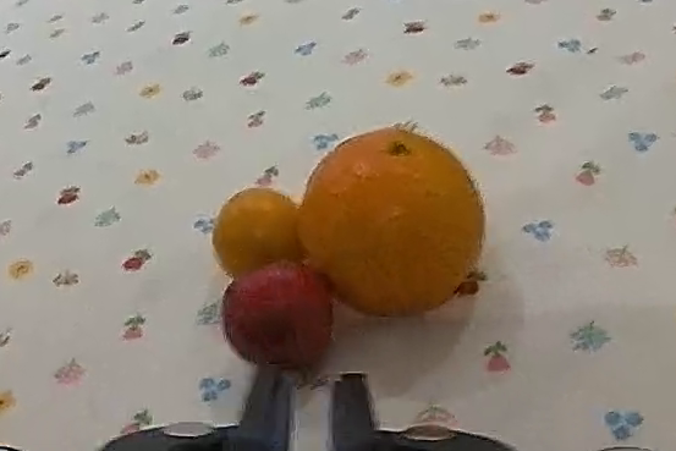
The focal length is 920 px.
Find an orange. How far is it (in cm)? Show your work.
Pixel: (393, 216)
Edge pixels: (392, 128), (392, 314)
Size in pixels = 314 - 128 = 186 px
Physical size ≈ 4.0 cm
Depth = focal length · physical size / size in pixels = 920 · 4.0 / 186 = 19.8 cm
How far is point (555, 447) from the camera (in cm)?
16.4
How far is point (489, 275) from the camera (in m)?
0.205
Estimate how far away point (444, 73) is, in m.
0.276
